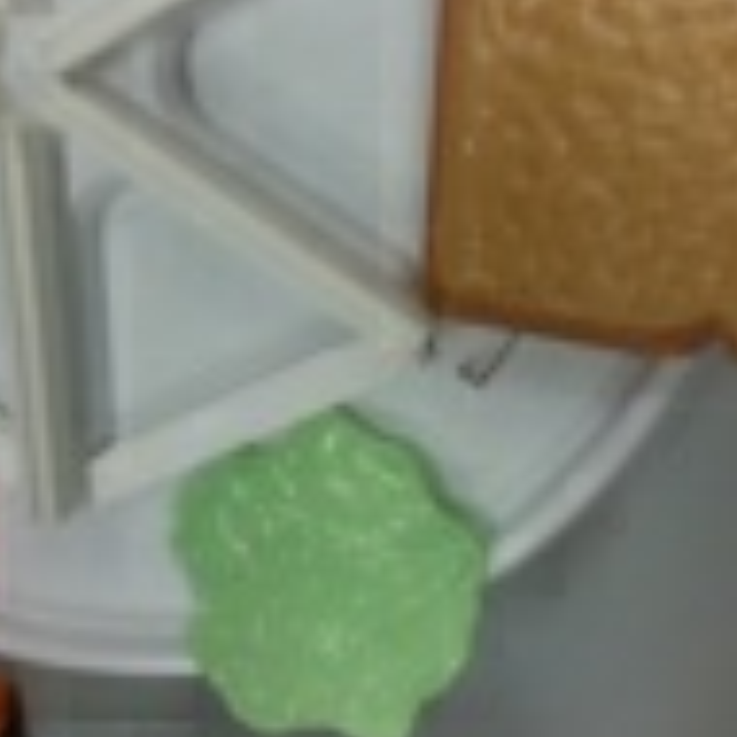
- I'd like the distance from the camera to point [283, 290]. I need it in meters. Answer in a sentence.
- The distance between the lens and point [283, 290] is 0.238 meters.
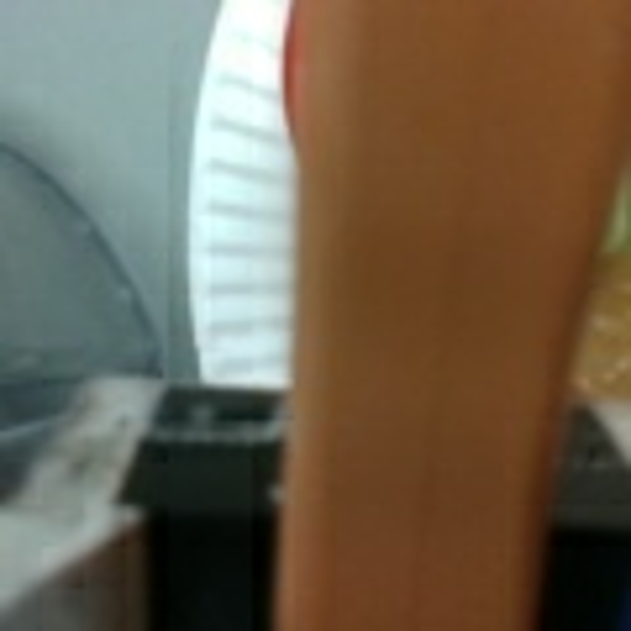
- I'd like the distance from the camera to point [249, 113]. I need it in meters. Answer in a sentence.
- The distance between the lens and point [249, 113] is 0.169 meters.
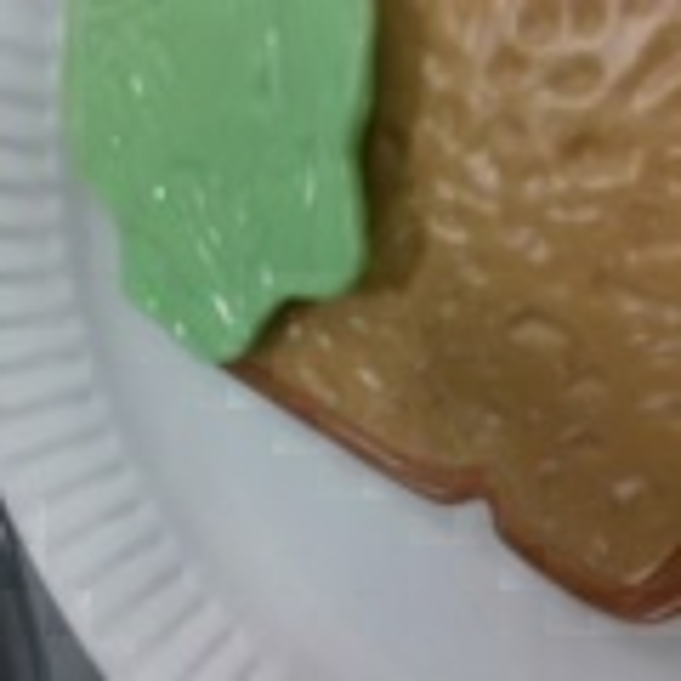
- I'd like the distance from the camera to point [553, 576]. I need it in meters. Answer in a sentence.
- The distance between the lens and point [553, 576] is 0.108 meters.
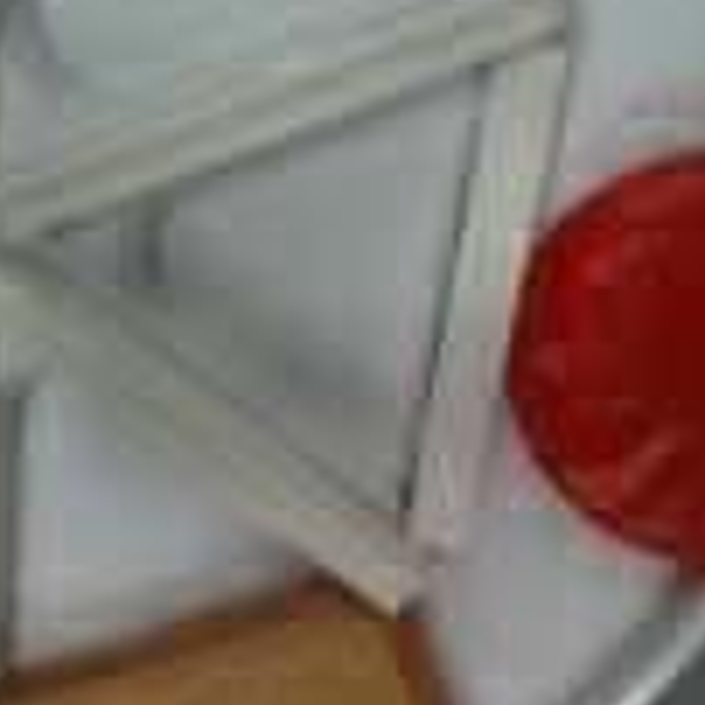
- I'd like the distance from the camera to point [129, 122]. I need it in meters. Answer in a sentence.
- The distance between the lens and point [129, 122] is 0.157 meters.
